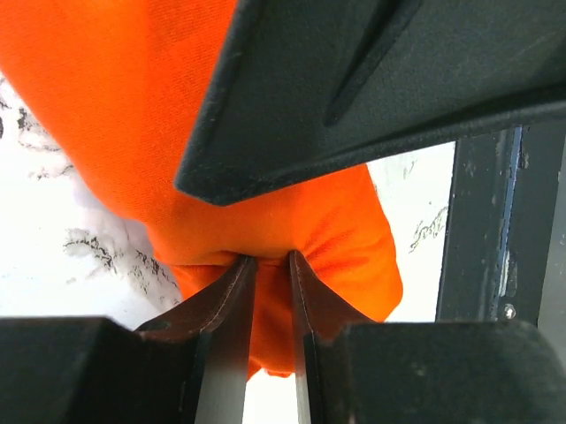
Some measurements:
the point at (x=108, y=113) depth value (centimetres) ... 11
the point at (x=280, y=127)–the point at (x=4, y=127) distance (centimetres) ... 11
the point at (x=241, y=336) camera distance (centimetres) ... 11
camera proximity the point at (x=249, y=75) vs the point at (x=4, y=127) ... point at (x=249, y=75)
